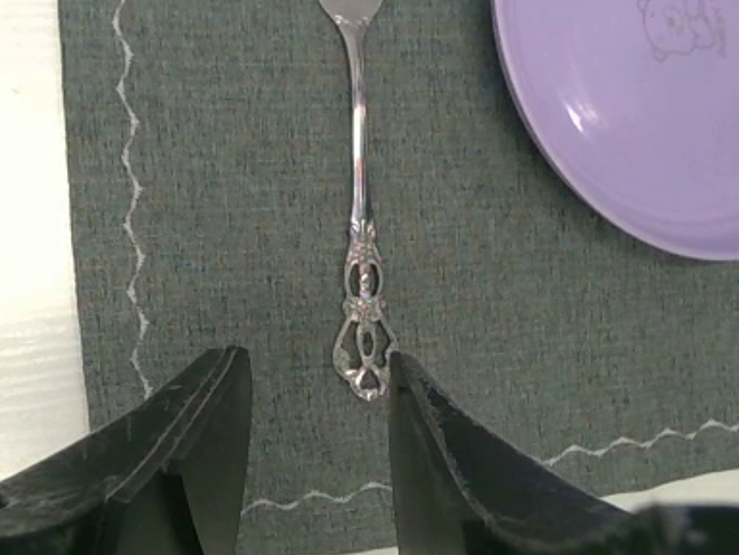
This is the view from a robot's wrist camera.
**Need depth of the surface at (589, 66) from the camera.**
Around 0.304 metres.

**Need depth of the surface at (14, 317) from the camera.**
Around 0.244 metres.

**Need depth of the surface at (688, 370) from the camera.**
Around 0.325 metres.

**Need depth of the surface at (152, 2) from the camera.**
Around 0.257 metres.

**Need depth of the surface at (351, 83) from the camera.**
Around 0.277 metres.

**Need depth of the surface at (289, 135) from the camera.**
Around 0.272 metres.

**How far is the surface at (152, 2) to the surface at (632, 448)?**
About 0.254 metres, straight-line.

